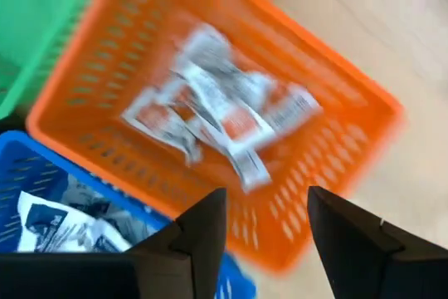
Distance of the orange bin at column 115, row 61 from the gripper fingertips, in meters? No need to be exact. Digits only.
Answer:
0.11
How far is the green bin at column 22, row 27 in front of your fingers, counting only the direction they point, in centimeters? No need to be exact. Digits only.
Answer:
9
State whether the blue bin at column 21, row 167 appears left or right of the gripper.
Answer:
left
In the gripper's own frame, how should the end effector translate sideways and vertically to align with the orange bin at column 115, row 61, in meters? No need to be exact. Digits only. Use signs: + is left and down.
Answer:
(+0.08, -0.05)
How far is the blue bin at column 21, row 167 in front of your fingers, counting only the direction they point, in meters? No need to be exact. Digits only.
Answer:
0.04
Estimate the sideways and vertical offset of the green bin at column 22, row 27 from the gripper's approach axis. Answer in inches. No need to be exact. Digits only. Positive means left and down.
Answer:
(+6, -3)
